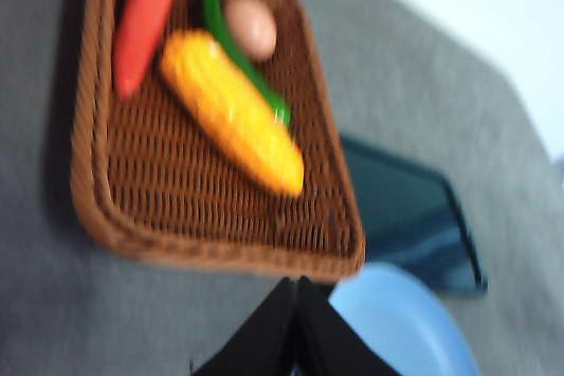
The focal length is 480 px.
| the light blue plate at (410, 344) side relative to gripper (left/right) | Right. |
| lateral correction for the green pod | Left. |
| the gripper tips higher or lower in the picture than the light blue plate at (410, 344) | Higher. |
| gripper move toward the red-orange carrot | Left 10.1 cm, then up 6.5 cm, then forward 24.2 cm. |
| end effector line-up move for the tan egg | Left 3.9 cm, then up 4.6 cm. |
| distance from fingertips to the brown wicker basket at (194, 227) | 19.8 cm. |
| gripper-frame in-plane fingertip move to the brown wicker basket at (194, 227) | Left 6.7 cm, then down 6.9 cm. |
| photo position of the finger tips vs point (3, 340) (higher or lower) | Higher. |
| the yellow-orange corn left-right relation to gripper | Left. |
